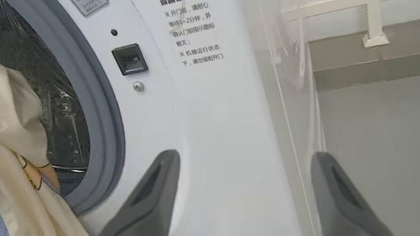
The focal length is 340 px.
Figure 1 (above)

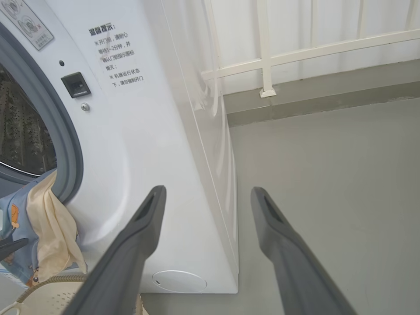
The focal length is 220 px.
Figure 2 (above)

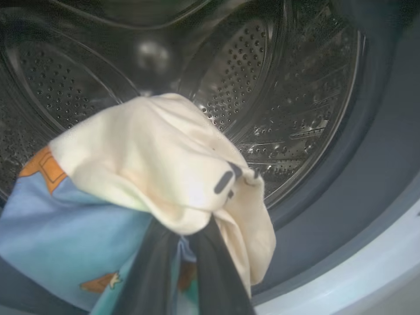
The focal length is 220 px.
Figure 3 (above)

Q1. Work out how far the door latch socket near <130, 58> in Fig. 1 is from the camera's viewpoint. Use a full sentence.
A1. Along the camera's viewing axis, the door latch socket near <130, 58> in Fig. 1 is 9.8 inches out.

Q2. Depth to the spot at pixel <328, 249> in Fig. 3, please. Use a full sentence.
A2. The spot at pixel <328, 249> in Fig. 3 is at a depth of 7.3 inches.

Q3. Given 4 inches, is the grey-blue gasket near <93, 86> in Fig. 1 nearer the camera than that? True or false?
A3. false

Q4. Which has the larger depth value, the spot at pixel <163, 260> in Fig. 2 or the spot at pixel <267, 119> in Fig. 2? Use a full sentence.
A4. Between the spot at pixel <267, 119> in Fig. 2 and the spot at pixel <163, 260> in Fig. 2, the one that lies farther from the camera is the spot at pixel <267, 119> in Fig. 2.

